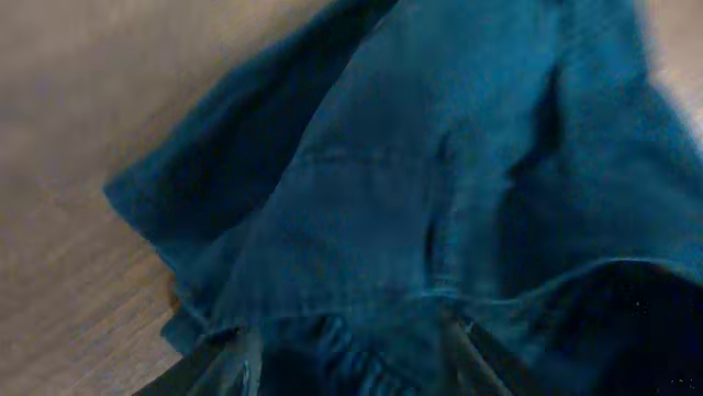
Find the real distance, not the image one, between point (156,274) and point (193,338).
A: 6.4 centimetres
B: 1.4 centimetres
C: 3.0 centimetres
C: 3.0 centimetres
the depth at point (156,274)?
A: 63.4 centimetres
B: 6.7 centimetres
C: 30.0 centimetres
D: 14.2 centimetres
D: 14.2 centimetres
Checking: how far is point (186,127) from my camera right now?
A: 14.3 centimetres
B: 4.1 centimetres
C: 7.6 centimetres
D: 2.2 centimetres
A: 14.3 centimetres
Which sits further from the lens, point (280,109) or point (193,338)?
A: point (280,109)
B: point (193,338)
A: point (280,109)
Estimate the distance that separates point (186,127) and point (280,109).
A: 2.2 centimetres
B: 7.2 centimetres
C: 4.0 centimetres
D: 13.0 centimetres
C: 4.0 centimetres
